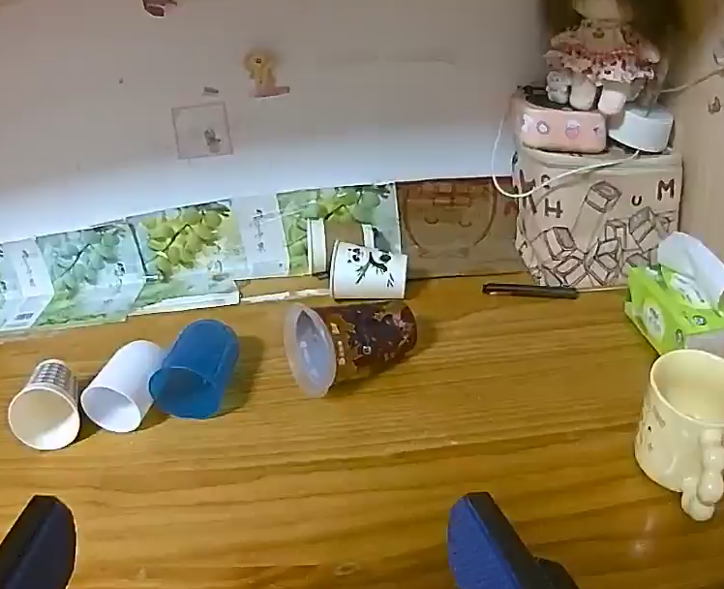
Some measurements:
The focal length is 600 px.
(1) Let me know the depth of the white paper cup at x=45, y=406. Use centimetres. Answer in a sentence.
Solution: From where the picture was taken, the white paper cup at x=45, y=406 is about 51.0 centimetres away.
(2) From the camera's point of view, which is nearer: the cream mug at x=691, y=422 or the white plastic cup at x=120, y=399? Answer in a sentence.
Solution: Of the cream mug at x=691, y=422 and the white plastic cup at x=120, y=399, the one in front from the camera's view is the cream mug.
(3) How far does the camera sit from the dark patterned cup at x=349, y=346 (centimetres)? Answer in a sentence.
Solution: The camera is separated from the dark patterned cup at x=349, y=346 by 53.4 centimetres.
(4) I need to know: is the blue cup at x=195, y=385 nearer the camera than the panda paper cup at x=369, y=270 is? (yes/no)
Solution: Yes
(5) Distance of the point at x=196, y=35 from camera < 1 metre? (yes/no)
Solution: Yes
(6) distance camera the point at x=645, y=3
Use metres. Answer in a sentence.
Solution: The distance from the camera to the point at x=645, y=3 is 0.544 metres.
